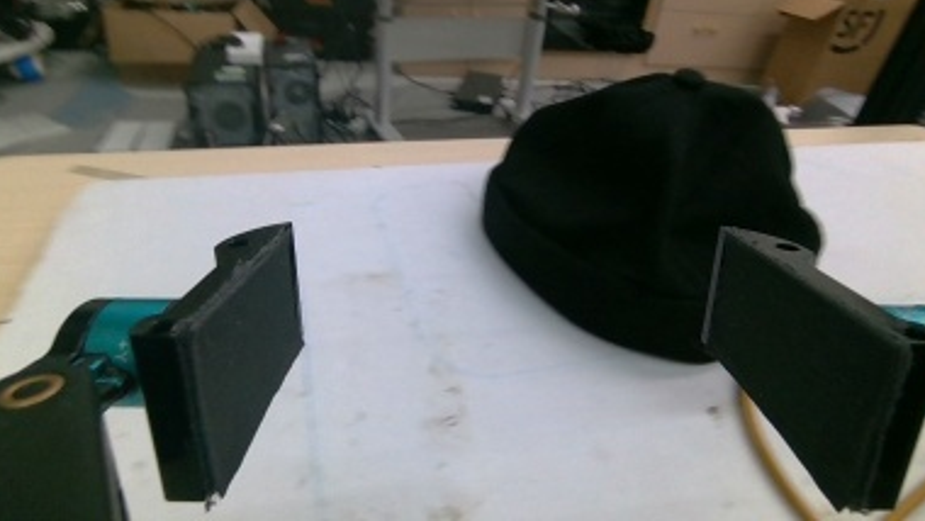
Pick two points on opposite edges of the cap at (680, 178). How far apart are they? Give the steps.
True size ≈ 15.7 cm
Endpoints: (553, 306), (757, 101)
Apparent size = sqrt((757 - 553)^2 + (306 - 101)^2) = 289 px
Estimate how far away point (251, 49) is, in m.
1.51
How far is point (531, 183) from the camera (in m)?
0.31
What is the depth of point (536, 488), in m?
0.20
